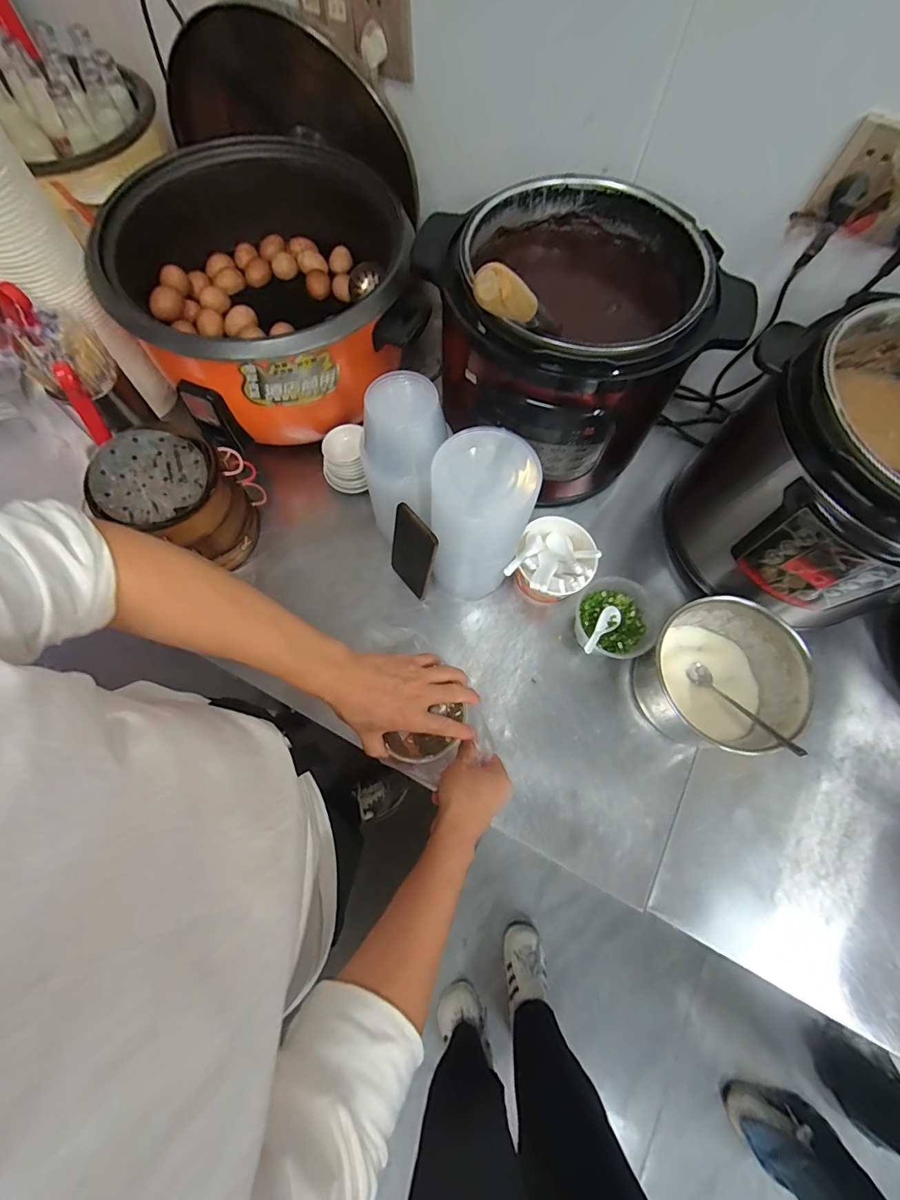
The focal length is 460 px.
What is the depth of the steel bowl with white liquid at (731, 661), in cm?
62.2
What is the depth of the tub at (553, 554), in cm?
68.2
